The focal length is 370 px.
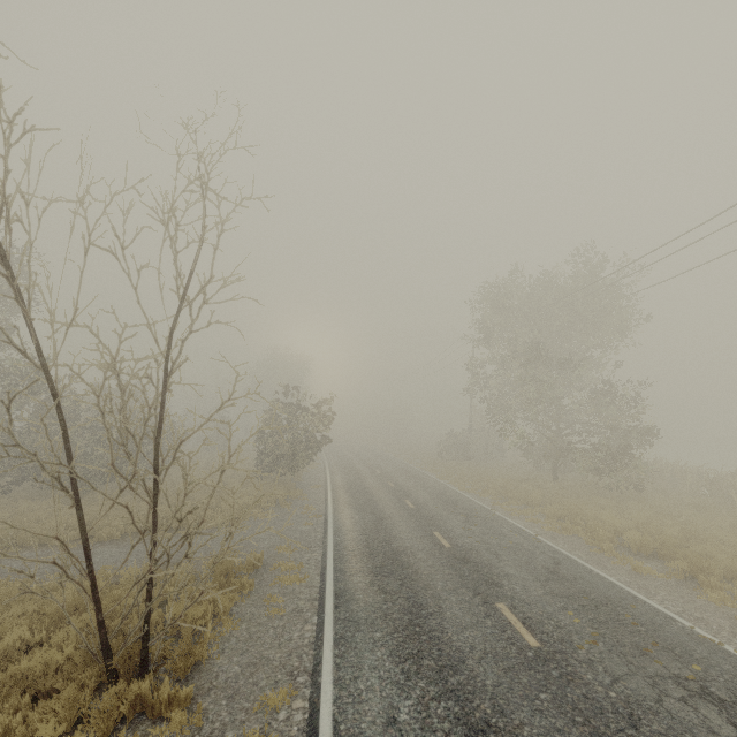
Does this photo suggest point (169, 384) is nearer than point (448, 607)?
Yes

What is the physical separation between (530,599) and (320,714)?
206 inches

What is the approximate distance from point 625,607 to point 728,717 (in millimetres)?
3119

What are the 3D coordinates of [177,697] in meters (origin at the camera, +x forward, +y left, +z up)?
(5.31, 2.75, -4.74)

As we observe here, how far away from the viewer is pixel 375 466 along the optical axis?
96.4 ft

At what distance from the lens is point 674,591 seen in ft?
30.5

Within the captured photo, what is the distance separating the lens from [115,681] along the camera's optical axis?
5.52 meters

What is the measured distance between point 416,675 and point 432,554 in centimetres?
514

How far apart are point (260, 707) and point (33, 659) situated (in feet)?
12.1

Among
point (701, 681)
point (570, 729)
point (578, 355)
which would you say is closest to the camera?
point (570, 729)

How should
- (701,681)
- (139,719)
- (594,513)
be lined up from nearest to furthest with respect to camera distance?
(139,719)
(701,681)
(594,513)

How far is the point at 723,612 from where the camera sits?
27.2 ft

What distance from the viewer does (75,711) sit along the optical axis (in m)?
4.99

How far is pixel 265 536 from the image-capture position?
13031mm

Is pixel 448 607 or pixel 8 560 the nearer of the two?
pixel 448 607

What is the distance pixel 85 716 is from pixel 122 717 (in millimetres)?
479

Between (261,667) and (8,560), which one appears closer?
(261,667)

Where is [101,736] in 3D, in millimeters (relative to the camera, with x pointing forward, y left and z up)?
(4750, 3436, -4743)

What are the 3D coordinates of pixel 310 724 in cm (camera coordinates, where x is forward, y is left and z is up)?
(500, 79, -483)

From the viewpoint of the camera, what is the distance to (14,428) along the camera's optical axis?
17.8 m
